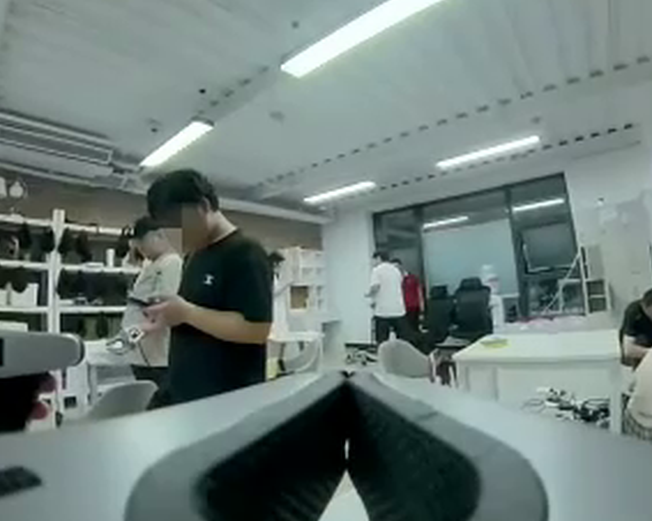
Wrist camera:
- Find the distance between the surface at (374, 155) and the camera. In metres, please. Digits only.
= 4.16
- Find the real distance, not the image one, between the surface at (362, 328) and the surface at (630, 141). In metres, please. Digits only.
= 4.88
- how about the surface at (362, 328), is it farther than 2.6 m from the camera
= yes
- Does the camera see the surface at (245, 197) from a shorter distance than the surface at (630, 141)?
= no
